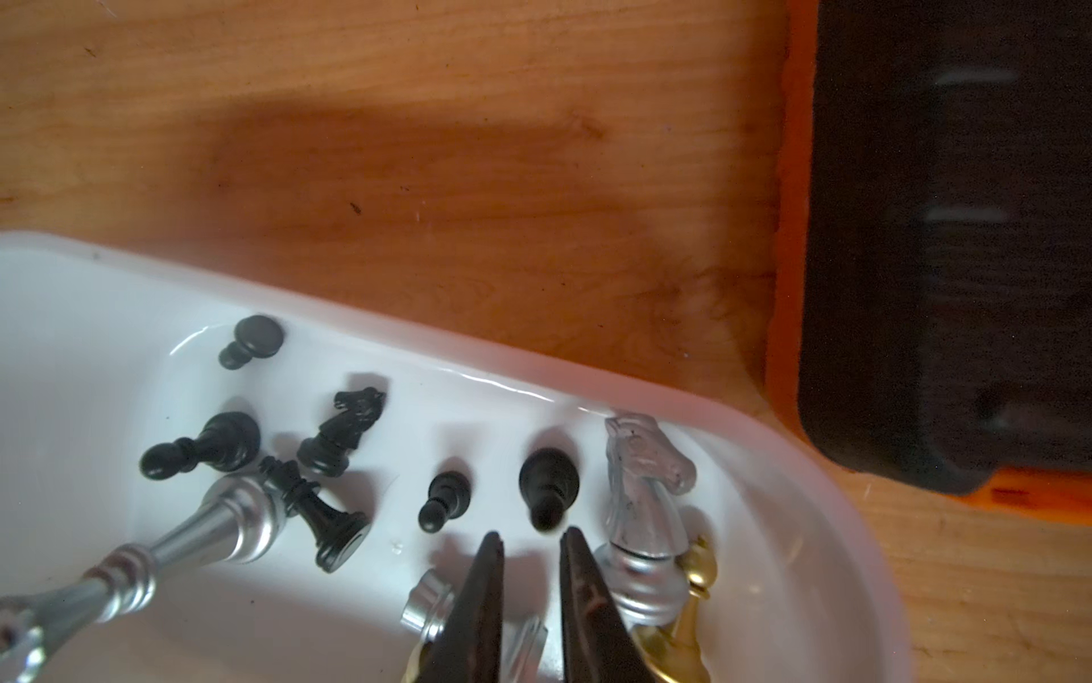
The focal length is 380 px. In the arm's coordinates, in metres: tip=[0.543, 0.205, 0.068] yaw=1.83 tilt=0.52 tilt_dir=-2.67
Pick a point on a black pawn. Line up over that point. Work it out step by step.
Black pawn: pixel (549, 483)
Where the gripper would land: (545, 512)
Offset right in the image ≈ 0.001 m
Offset up in the image ≈ 0.006 m
Image right, in the arm's axes = (cos(yaw), sin(yaw)) = (cos(1.83), sin(1.83)) = (-0.256, 0.967)
Image up, in the arm's axes = (-sin(yaw), cos(yaw)) = (-0.967, -0.256)
Move = offset right * image right + offset up * image up = 0.001 * (-0.256, 0.967) + 0.006 * (-0.967, -0.256) = (-0.006, -0.001) m
Target = tip + move = (0.543, 0.205) + (-0.006, -0.001) = (0.537, 0.204) m
Length of the move = sqrt((-0.006)^2 + (-0.001)^2) = 0.006 m
Lined up before the move (within 0.02 m)? 0.006 < 0.02, so yes
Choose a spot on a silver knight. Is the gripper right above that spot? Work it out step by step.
Silver knight: pixel (644, 478)
Where the gripper would land: (545, 512)
Offset right in the image ≈ 0.029 m
Offset up in the image ≈ 0.010 m
Image right, in the arm's axes = (cos(yaw), sin(yaw)) = (cos(1.83), sin(1.83)) = (-0.256, 0.967)
Image up, in the arm's axes = (-sin(yaw), cos(yaw)) = (-0.967, -0.256)
Move = offset right * image right + offset up * image up = 0.029 * (-0.256, 0.967) + 0.010 * (-0.967, -0.256) = (-0.017, 0.025) m
Target = tip + move = (0.543, 0.205) + (-0.017, 0.025) = (0.526, 0.230) m
Length of the move = sqrt((-0.017)^2 + 0.025^2) = 0.030 m
Lined up (within 0.02 m)? 0.030 >= 0.02, so no
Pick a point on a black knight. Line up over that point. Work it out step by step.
Black knight: pixel (346, 430)
Where the gripper would land: (545, 512)
Offset right in the image ≈ -0.073 m
Offset up in the image ≈ 0.019 m
Image right, in the arm's axes = (cos(yaw), sin(yaw)) = (cos(1.83), sin(1.83)) = (-0.256, 0.967)
Image up, in the arm's axes = (-sin(yaw), cos(yaw)) = (-0.967, -0.256)
Move = offset right * image right + offset up * image up = -0.073 * (-0.256, 0.967) + 0.019 * (-0.967, -0.256) = (0.000, -0.075) m
Target = tip + move = (0.543, 0.205) + (0.000, -0.075) = (0.543, 0.130) m
Length of the move = sqrt(0.000^2 + (-0.075)^2) = 0.075 m
Lined up before the move (within 0.02 m)? 0.075 >= 0.02, so no
